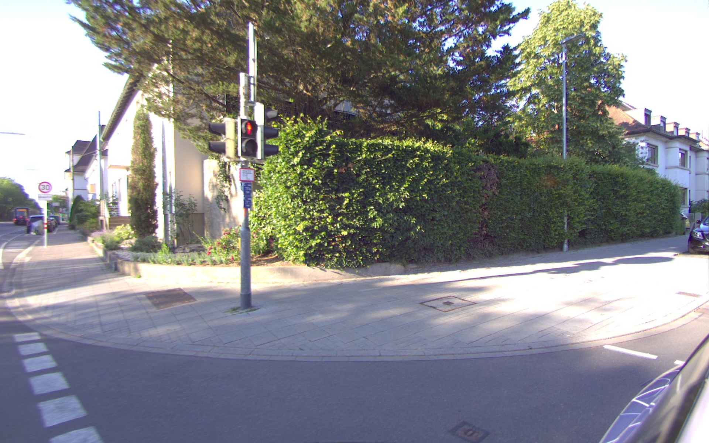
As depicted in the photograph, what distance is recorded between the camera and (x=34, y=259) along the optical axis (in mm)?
12666

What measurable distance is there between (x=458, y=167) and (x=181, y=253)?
7423 mm

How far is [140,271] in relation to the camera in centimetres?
845

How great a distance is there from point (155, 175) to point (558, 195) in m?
14.0

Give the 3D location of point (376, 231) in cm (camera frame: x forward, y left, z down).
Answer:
(792, -58, 30)

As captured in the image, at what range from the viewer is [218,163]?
423 inches

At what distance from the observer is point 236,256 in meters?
8.80

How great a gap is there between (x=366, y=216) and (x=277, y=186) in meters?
1.99

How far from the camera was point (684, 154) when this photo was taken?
30.8 m

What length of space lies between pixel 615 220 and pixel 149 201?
1799 cm

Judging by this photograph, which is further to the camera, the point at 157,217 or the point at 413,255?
the point at 157,217

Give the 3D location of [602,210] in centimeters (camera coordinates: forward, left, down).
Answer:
(1383, -952, -23)

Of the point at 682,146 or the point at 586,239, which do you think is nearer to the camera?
the point at 586,239

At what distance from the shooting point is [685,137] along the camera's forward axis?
94.8ft

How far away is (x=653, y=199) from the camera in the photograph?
16985 millimetres

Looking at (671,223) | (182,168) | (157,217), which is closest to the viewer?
(182,168)

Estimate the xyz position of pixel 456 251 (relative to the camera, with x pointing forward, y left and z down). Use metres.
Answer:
(9.26, -2.69, 0.83)

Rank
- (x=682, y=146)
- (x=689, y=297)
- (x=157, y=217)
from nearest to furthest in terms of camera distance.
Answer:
(x=689, y=297) < (x=157, y=217) < (x=682, y=146)

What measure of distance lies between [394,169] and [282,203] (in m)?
2.50

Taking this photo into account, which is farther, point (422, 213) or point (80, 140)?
point (80, 140)

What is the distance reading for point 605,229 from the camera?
47.5 ft

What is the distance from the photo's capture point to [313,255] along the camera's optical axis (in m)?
7.72

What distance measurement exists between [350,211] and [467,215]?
11.1 feet
